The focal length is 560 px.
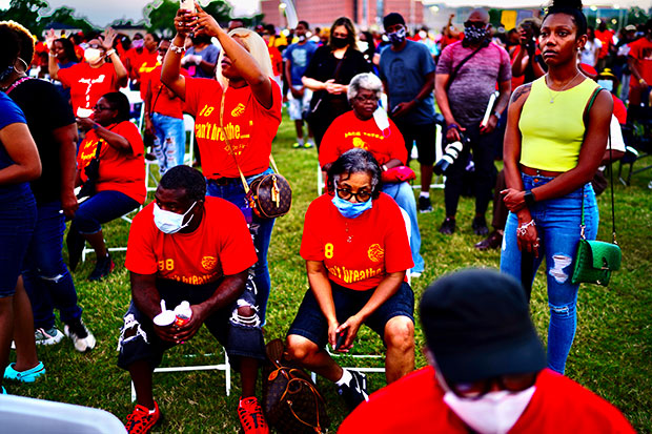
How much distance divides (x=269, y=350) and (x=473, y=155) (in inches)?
155

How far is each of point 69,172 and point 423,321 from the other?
3.23m

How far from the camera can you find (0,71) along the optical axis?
127 inches

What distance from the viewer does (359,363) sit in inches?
155

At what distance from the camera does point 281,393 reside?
314cm

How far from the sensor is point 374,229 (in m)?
3.26

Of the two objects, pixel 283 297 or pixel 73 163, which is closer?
pixel 73 163

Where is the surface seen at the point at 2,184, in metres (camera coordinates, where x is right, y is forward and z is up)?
(-1.73, 3.01, 0.17)

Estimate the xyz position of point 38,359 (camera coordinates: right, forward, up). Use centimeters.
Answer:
(-202, 395, -100)

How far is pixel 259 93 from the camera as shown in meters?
3.50

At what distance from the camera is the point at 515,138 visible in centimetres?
313

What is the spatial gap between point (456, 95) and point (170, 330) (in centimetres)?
435

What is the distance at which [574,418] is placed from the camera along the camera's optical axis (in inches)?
57.0

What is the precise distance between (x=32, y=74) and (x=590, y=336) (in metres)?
14.3

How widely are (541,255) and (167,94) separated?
5.18m

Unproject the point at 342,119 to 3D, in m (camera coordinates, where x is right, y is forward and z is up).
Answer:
(0.15, 5.14, 0.89)

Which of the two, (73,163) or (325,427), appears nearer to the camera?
(325,427)

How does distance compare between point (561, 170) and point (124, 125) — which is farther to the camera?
point (124, 125)

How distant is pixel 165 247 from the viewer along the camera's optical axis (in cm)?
327

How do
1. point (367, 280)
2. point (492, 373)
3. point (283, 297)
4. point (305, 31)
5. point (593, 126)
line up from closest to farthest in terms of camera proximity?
1. point (492, 373)
2. point (593, 126)
3. point (367, 280)
4. point (283, 297)
5. point (305, 31)

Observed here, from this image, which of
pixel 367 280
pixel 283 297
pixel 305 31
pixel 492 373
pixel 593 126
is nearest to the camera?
pixel 492 373

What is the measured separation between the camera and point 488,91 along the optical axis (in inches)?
240

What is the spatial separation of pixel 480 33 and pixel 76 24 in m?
15.6
